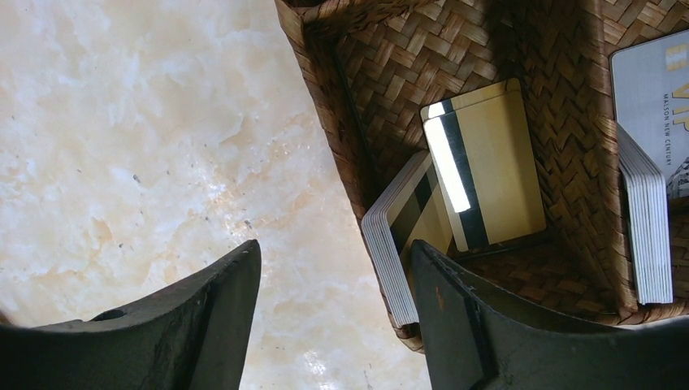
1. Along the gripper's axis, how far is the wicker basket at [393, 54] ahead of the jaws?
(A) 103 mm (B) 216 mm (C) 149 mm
(A) 103 mm
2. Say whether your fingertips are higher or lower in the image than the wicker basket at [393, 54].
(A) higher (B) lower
(B) lower
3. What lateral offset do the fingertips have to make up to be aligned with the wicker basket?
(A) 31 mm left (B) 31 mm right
(B) 31 mm right
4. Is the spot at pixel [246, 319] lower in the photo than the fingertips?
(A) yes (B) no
(A) yes
